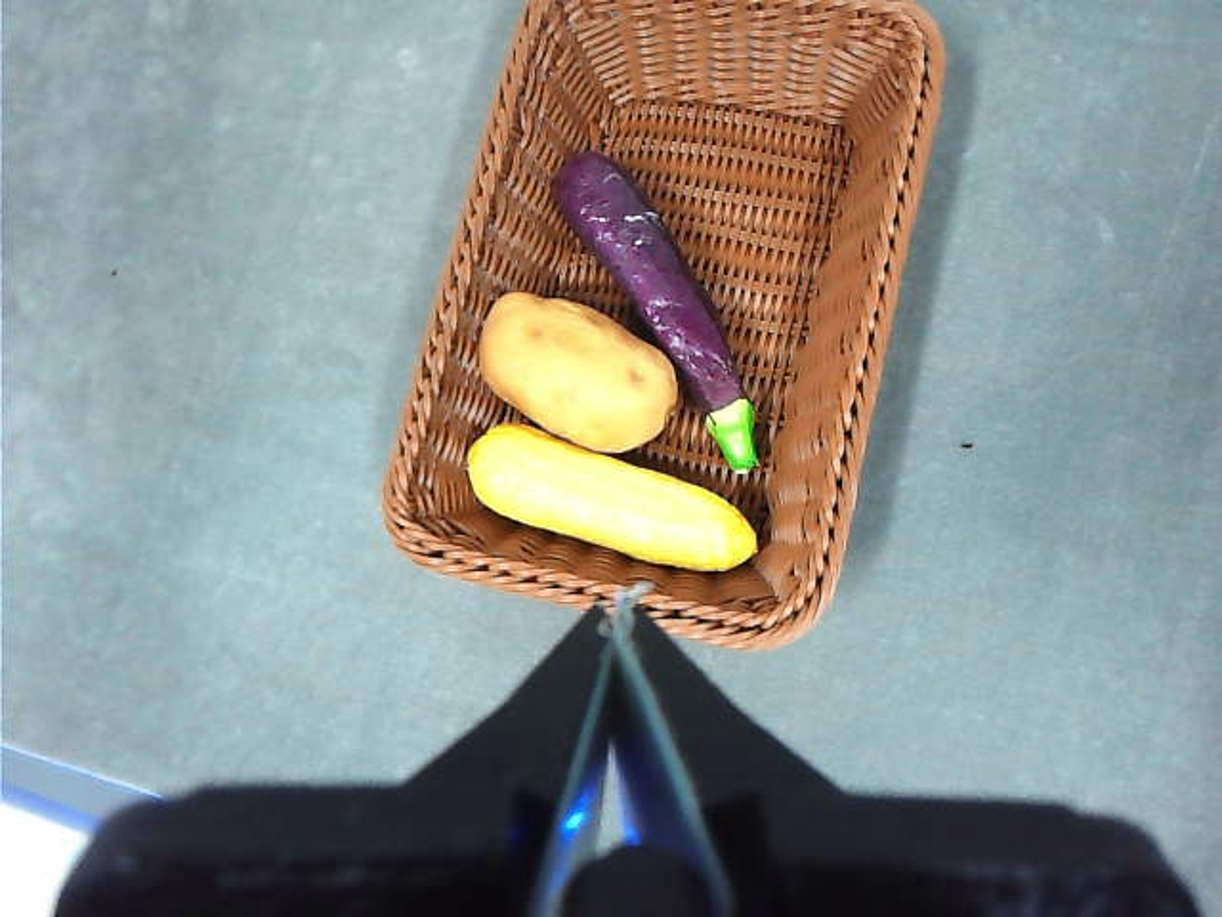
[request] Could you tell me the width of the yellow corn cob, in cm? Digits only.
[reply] 3.8
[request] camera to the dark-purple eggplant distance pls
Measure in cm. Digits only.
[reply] 38.1
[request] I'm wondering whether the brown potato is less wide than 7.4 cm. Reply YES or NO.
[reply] YES
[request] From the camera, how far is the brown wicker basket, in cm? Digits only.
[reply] 35.3
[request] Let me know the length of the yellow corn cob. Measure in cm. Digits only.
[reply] 13.2
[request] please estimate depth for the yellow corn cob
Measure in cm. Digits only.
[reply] 36.5
